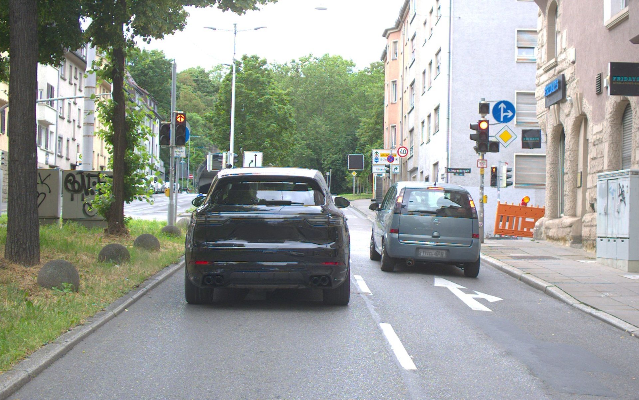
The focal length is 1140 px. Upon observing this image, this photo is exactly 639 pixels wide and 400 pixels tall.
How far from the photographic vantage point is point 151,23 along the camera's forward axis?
20.2m

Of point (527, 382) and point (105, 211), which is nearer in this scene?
point (527, 382)

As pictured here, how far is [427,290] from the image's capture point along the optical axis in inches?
651

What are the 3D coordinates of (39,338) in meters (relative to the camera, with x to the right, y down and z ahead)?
(-2.38, 1.21, 9.75)

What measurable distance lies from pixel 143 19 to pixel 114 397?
43.1 feet

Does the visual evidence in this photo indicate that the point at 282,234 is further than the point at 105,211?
No

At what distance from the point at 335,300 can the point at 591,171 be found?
14.8 meters

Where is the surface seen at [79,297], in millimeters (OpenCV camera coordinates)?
(-2672, 1134, 12812)

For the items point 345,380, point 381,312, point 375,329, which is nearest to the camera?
point 345,380

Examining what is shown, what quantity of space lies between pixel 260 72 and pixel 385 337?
6413 centimetres

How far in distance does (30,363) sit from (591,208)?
19.9 metres

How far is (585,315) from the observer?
14.9 meters

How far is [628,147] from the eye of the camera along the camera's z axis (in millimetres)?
23743

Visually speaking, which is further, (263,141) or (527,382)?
(263,141)

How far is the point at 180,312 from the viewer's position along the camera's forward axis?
12.9m

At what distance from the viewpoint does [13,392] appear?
7.86 metres

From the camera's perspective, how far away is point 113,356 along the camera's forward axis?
9.75 meters

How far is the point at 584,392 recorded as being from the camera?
8.95 m

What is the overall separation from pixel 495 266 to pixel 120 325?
468 inches

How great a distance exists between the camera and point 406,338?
1123 centimetres

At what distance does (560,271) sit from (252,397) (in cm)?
1317

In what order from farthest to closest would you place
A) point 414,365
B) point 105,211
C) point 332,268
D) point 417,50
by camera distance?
point 417,50 → point 105,211 → point 332,268 → point 414,365

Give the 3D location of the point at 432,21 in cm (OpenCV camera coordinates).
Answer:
(641, -968, 6362)
